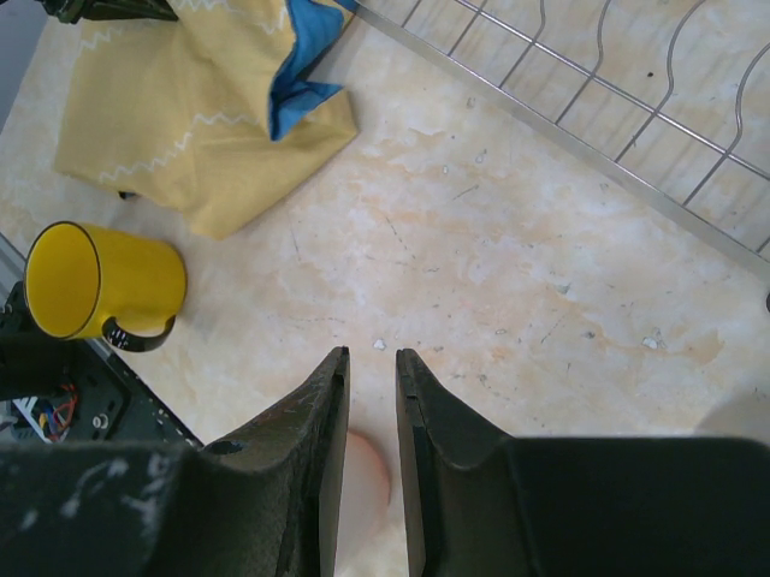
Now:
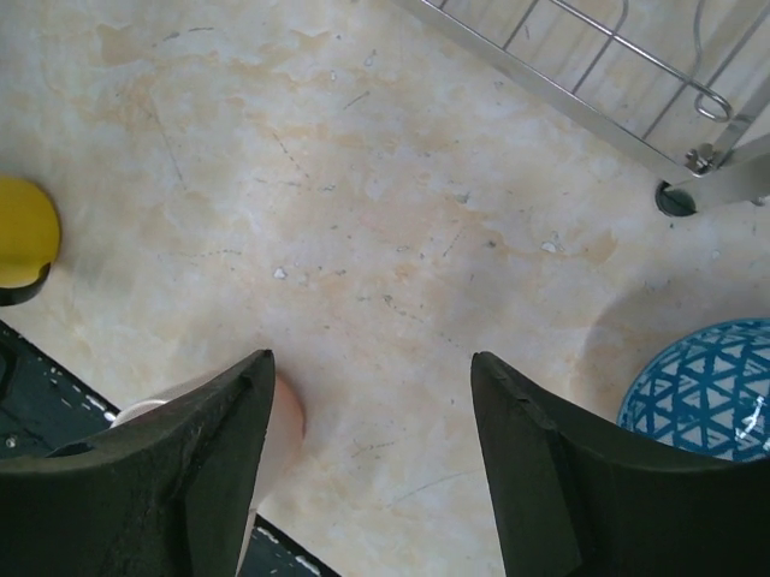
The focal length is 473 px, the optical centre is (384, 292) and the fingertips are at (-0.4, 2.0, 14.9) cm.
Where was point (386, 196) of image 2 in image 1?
[488, 281]
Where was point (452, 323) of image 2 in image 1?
[546, 409]
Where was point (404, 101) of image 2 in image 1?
[511, 196]
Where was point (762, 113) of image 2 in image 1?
out of view
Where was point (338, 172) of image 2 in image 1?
[443, 255]
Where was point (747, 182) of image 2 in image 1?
out of view
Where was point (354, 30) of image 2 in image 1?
[468, 132]
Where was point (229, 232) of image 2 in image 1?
[335, 302]
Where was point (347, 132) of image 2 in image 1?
[454, 220]
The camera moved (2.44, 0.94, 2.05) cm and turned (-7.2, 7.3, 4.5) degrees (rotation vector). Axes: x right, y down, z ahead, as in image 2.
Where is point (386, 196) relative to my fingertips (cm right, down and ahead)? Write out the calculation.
In image 1: (488, 281)
Lens distortion: small
Corrected for the turn = (488, 281) rotated by (7.2, -7.3, -4.5) degrees = (424, 216)
Disparity in x = 424 − 386 = 38 px
Pixels from centre = 424 − 384 = 40 px
Depth = (focal length × move right − pixels from centre × move ahead) / disparity = (473 × 2.44 − 40 × 2.05) / 38 = (1154.12 − 82) / 38 = 1072.12 / 38 = 28.2 cm
Right of the camera = (x − centre x) × depth / focal length = (386 − 384) × 28.2 / 473 = 0.1 cm
Down from the camera = (y − centre y) × depth / focal length = (196 − 292) × 28.2 / 473 = -5.7 cm
Offset = (right, down, depth) − fingertips = (0.1, -5.7, 28.2) − (-0.4, 2.0, 14.9) = (0.5, -7.7, 13.3) cm
Would closing now pinch that exact spot? no
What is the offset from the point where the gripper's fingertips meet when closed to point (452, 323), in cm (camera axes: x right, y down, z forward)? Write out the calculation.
In image 1: (546, 409)
Lens distortion: small
Corrected for the turn = (546, 409) rotated by (7.2, -7.3, -4.5) degrees = (484, 335)
Disparity in x = 484 − 452 = 32 px
Pixels from centre = 484 − 384 = 100 px
Depth = (focal length × move right − pixels from centre × move ahead) / disparity = (473 × 2.44 − 100 × 2.05) / 32 = (1154.12 − 205) / 32 = 949.12 / 32 = 29.7 cm
Right of the camera = (x − centre x) × depth / focal length = (452 − 384) × 29.7 / 473 = 4.3 cm
Down from the camera = (y − centre y) × depth / focal length = (323 − 292) × 29.7 / 473 = 1.9 cm
Offset = (right, down, depth) − fingertips = (4.3, 1.9, 29.7) − (-0.4, 2.0, 14.9) = (4.7, -0.1, 14.8) cm
Would closing now pinch that exact spot? no
